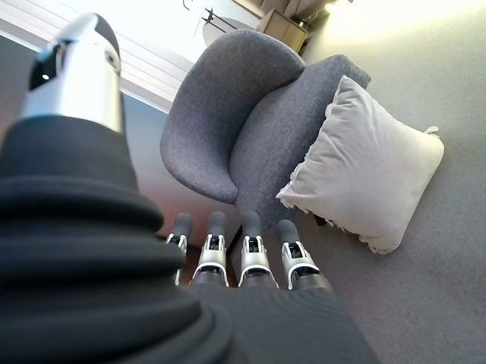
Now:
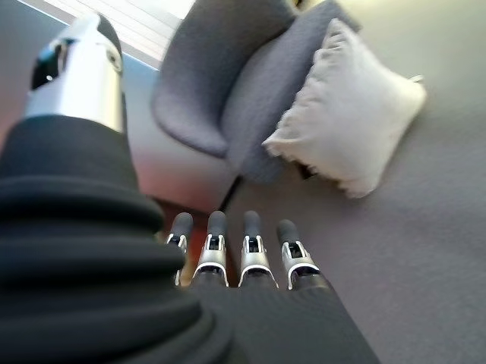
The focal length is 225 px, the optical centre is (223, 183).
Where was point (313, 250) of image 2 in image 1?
hidden
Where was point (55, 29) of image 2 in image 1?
hidden
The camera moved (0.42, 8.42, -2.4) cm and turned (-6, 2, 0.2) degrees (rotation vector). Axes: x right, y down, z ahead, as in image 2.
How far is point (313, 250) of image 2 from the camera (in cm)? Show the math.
In image 1: hidden, so can't triangulate
Depth by eye ≈ 82.0 cm
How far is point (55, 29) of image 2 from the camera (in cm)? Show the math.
In image 1: hidden, so can't triangulate
Depth by eye ≈ 96.6 cm
